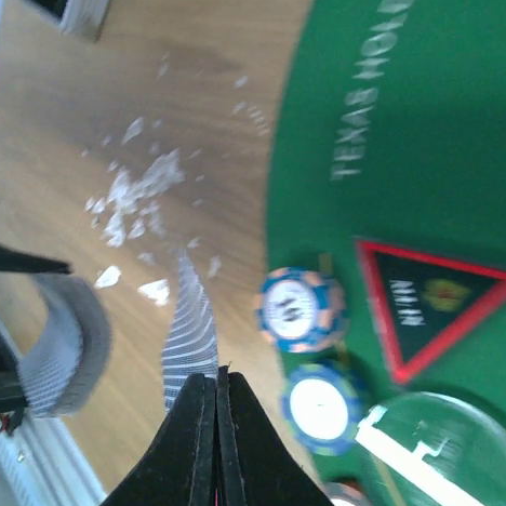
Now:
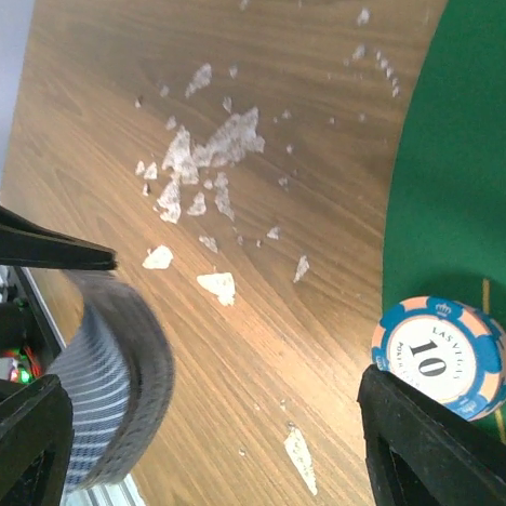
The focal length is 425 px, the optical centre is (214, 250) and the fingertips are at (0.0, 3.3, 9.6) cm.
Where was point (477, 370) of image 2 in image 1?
[317, 310]
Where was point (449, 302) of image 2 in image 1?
[298, 269]
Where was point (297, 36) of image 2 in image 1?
[200, 96]
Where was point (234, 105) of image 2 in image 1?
[159, 149]
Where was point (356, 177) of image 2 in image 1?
[244, 194]
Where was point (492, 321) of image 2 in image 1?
[331, 280]
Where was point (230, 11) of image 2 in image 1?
[152, 78]
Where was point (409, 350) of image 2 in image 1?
[277, 306]
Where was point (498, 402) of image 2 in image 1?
[335, 332]
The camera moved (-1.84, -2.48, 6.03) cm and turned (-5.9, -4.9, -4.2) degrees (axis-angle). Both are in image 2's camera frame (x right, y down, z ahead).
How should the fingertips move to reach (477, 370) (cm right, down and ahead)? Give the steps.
In image 1: (317, 310)
Lens distortion: small
Without the rotation = (317, 310) rotated by (5.9, 4.9, 4.2) degrees = (352, 276)
Disparity in x = 352 - 477 = -125 px
Pixels from centre = 352 - 214 = 138 px
Depth = (focal length * move right - pixels from centre * move ahead) / disparity = (425 * (-1.84) - 138 * 6.03) / (-125) = (-782 - 832.14) / (-125) = -1614.14 / (-125) = 12.9 cm
Right of the camera = (x - centre x) * depth / focal length = (477 - 214) * 12.9 / 425 = 8.0 cm
Down from the camera = (y - centre y) * depth / focal length = (370 - 250) * 12.9 / 425 = 3.6 cm
Offset = (right, down, depth) - fingertips = (8.0, 3.6, 12.9) - (0.0, 3.3, 9.6) = (8.0, 0.3, 3.3) cm
Between the fingers? no
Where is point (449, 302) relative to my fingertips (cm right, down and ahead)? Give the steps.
In image 1: (298, 269)
Lens distortion: small
Without the rotation = (298, 269) rotated by (5.9, 4.9, 4.2) degrees = (336, 233)
Disparity in x = 336 - 449 = -113 px
Pixels from centre = 336 - 214 = 122 px
Depth = (focal length * move right - pixels from centre * move ahead) / disparity = (425 * (-1.84) - 122 * 6.03) / (-113) = (-782 - 735.66) / (-113) = -1517.66 / (-113) = 13.4 cm
Right of the camera = (x - centre x) * depth / focal length = (449 - 214) * 13.4 / 425 = 7.4 cm
Down from the camera = (y - centre y) * depth / focal length = (302 - 250) * 13.4 / 425 = 1.6 cm
Offset = (right, down, depth) - fingertips = (7.4, 1.6, 13.4) - (0.0, 3.3, 9.6) = (7.4, -1.7, 3.8) cm
Between the fingers? no
